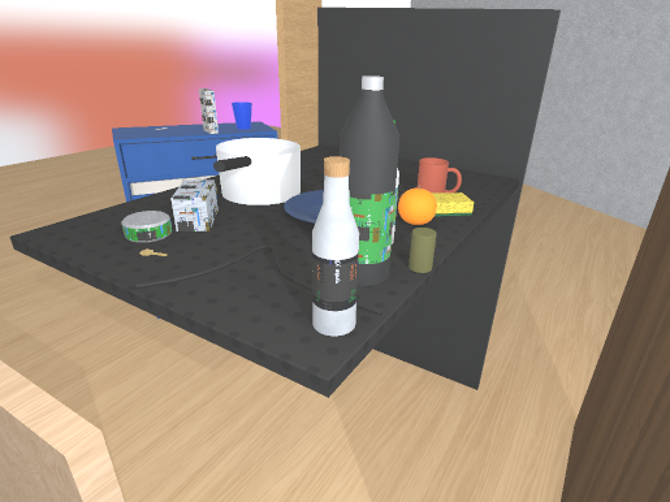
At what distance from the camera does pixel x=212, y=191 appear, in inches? 37.3in
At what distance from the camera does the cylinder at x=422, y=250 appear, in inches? 28.8in
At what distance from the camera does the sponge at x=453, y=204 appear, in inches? 38.9in
